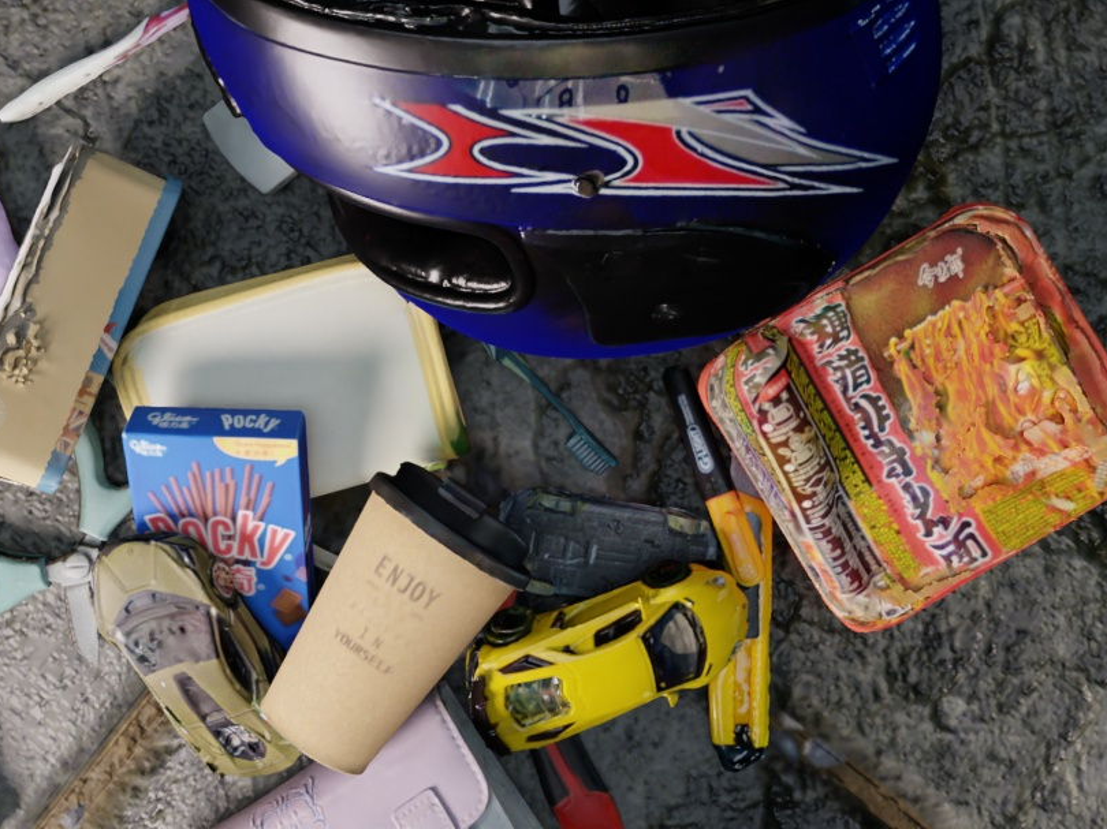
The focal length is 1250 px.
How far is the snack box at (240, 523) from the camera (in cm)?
63.8
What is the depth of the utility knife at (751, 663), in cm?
67.8
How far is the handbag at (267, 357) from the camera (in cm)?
66.7
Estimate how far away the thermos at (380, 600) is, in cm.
60.9
